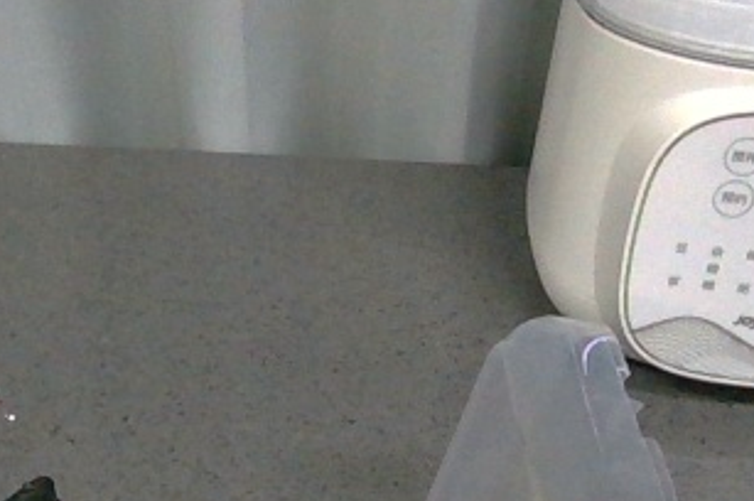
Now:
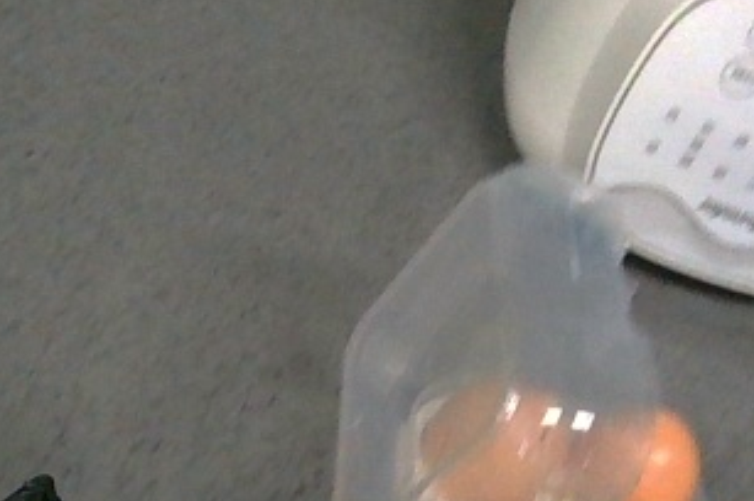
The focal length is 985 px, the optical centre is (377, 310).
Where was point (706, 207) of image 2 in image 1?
[743, 321]
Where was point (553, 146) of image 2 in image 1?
[588, 301]
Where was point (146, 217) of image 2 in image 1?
[235, 451]
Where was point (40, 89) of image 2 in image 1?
[127, 362]
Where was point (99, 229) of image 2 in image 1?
[196, 470]
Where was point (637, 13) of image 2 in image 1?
[624, 169]
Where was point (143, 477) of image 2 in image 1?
out of view
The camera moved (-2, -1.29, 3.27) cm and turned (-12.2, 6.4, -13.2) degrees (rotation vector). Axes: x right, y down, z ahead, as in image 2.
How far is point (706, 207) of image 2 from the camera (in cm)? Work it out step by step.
Same point in image 1: (743, 321)
Lens distortion: small
Without the rotation = (743, 321) rotated by (12.2, -6.4, 13.2) degrees = (638, 183)
Parallax in x = 638 − 706 = -68 px
Pixels from centre = 638 − 377 = 261 px
Depth = (focal length × move right − pixels from centre × move ahead) ÷ parallax = (985 × (-2) − 261 × 3.27) ÷ (-68) = (-1970 − 853.47) ÷ (-68) = -2823.47 ÷ (-68) = 41.5 cm
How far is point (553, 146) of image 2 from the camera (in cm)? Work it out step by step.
Same point in image 1: (588, 301)
Lens distortion: small
Without the rotation = (588, 301) rotated by (12.2, -6.4, 13.2) degrees = (499, 128)
Parallax in x = 499 − 553 = -54 px
Pixels from centre = 499 − 377 = 122 px
Depth = (focal length × move right − pixels from centre × move ahead) ÷ parallax = (985 × (-2) − 122 × 3.27) ÷ (-54) = (-1970 − 398.94) ÷ (-54) = -2368.94 ÷ (-54) = 43.9 cm
